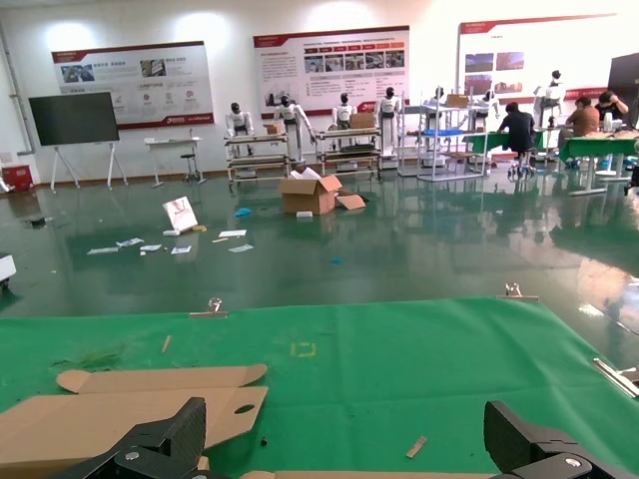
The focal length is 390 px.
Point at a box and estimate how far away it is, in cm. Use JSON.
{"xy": [303, 195], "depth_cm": 440.7}
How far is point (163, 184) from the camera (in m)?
6.883
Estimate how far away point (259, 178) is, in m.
6.585
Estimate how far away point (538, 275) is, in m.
2.911
